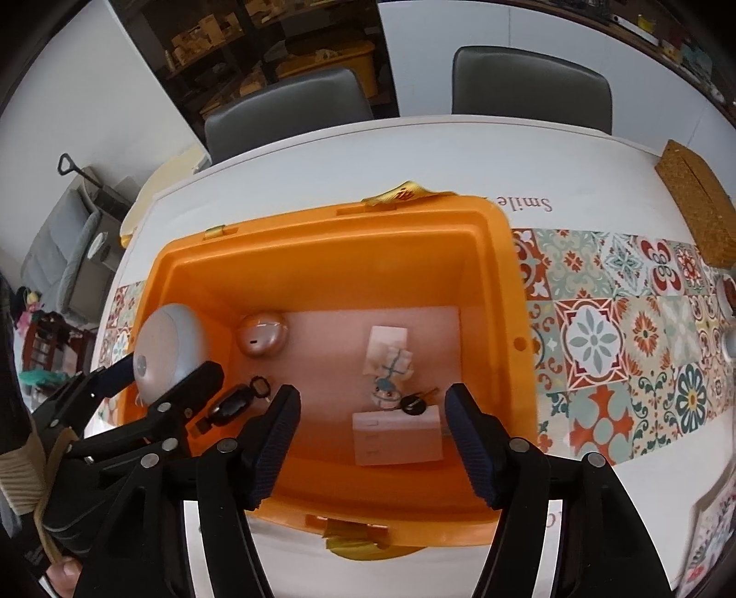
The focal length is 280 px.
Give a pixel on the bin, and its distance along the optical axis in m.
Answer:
(506, 295), 0.135 m

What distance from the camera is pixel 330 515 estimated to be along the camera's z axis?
4.34 inches

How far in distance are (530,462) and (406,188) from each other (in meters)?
0.142

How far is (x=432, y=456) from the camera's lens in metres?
0.212

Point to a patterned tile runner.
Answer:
(621, 341)

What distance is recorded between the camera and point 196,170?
1038 millimetres

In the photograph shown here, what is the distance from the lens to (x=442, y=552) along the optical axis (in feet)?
0.651

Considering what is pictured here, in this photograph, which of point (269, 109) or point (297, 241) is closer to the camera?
point (297, 241)

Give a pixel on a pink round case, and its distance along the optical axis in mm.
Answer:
(262, 334), 279 mm

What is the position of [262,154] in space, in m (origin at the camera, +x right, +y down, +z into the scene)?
(-0.225, -0.333, 0.482)

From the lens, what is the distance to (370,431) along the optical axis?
23.1cm

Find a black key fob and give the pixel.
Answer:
(235, 405)

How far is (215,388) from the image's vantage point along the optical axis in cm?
13.6

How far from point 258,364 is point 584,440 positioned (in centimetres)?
36.1

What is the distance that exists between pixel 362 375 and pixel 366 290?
0.082 metres

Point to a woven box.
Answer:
(695, 198)

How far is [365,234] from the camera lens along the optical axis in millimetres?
182

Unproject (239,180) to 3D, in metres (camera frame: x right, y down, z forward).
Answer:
(-0.260, -0.267, 0.464)

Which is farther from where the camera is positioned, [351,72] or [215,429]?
[351,72]

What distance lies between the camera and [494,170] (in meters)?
0.354

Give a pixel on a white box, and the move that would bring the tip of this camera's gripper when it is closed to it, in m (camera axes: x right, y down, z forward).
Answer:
(396, 437), offset (0.019, 0.065, 0.095)

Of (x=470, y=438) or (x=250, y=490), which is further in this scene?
(x=470, y=438)

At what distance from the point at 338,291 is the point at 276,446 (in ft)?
0.610
